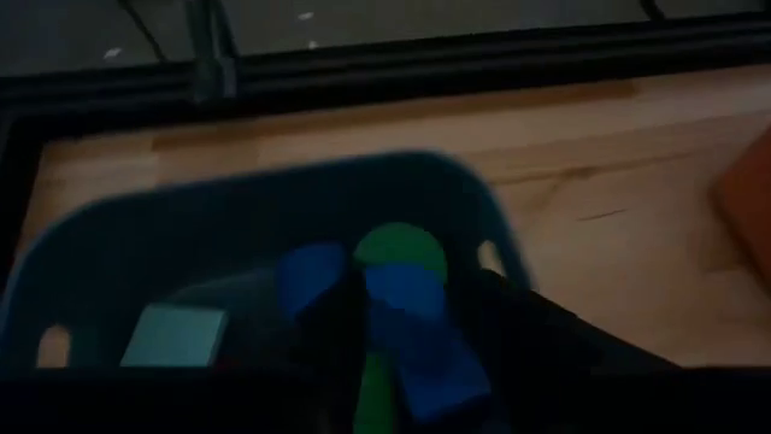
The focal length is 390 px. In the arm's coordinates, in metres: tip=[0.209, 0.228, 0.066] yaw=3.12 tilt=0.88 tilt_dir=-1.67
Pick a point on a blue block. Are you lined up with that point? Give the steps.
Blue block: at (422, 355)
Where the gripper would land, going straight down: (414, 308)
Error right in the picture ~ 0.004 m
Error up in the picture ~ -0.012 m
Picture right, in the arm's axes = (cos(yaw), sin(yaw)) = (cos(3.12), sin(3.12)) = (-1.000, 0.022)
Picture up, in the arm's axes = (-sin(yaw), cos(yaw)) = (-0.022, -1.000)
Move = error right * picture right + error up * picture up = 0.004 * (-1.000, 0.022) + (-0.012) * (-0.022, -1.000) = (-0.004, 0.012) m
New position = tip + move = (0.209, 0.228) + (-0.004, 0.012) = (0.205, 0.240) m
Distance to move = sqrt((-0.004)**2 + 0.012**2) = 0.013 m
Lined up (within 0.02 m)? 0.013 < 0.02, so yes
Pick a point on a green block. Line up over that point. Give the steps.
Green block: at (400, 248)
Where the gripper would land, going straight down: (414, 308)
Error right in the picture ~ -0.003 m
Error up in the picture ~ 0.028 m
Picture right, in the arm's axes = (cos(yaw), sin(yaw)) = (cos(3.12), sin(3.12)) = (-1.000, 0.022)
Picture up, in the arm's axes = (-sin(yaw), cos(yaw)) = (-0.022, -1.000)
Move = error right * picture right + error up * picture up = -0.003 * (-1.000, 0.022) + 0.028 * (-0.022, -1.000) = (0.002, -0.028) m
New position = tip + move = (0.209, 0.228) + (0.002, -0.028) = (0.211, 0.200) m
Distance to move = sqrt(0.002**2 + (-0.028)**2) = 0.028 m
Already lined up (within 0.02 m)? 0.028 >= 0.02, so no
